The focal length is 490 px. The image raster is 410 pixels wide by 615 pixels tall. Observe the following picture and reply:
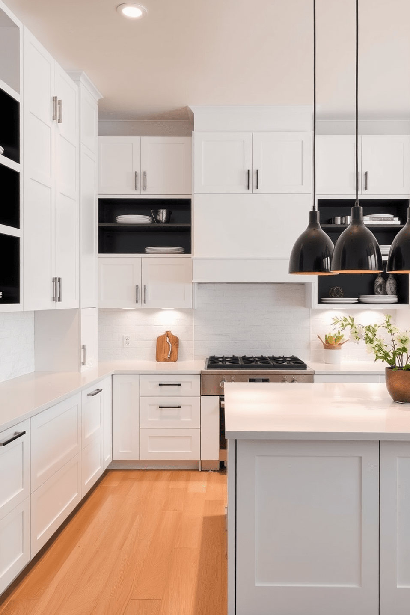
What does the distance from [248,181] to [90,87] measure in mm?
1419

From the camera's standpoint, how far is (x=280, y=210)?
4.12 meters

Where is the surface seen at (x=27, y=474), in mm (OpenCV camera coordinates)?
(-859, 810, 2372)

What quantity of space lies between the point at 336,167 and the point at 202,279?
1.48 metres

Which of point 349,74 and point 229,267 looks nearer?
point 349,74

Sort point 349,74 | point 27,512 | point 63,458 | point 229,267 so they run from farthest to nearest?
point 229,267
point 349,74
point 63,458
point 27,512

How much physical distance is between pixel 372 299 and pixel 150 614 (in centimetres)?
301

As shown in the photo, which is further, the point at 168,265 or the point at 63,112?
the point at 168,265

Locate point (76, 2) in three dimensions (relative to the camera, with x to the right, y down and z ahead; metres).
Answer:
(-0.69, -1.65, 2.66)

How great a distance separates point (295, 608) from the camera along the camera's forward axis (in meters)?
2.02

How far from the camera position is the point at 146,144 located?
166 inches

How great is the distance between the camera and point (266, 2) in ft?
8.72

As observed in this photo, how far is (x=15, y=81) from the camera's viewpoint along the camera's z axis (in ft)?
8.67

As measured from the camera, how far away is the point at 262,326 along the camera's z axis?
4510mm

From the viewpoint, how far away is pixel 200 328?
4.52 meters

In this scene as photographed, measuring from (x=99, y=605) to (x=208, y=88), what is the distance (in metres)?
3.42

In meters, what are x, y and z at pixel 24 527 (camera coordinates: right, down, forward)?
(-0.86, 1.05, 2.34)

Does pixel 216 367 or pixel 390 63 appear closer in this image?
pixel 390 63

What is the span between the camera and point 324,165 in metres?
4.18

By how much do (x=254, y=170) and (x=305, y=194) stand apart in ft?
1.52

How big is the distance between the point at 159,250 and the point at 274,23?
6.40 feet

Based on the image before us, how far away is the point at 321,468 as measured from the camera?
2024mm

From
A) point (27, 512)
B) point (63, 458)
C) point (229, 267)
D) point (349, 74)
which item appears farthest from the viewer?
point (229, 267)
